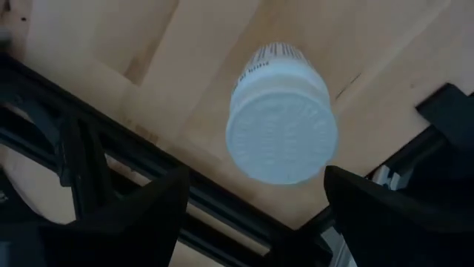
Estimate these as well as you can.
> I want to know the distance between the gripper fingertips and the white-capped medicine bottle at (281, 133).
0.02 m
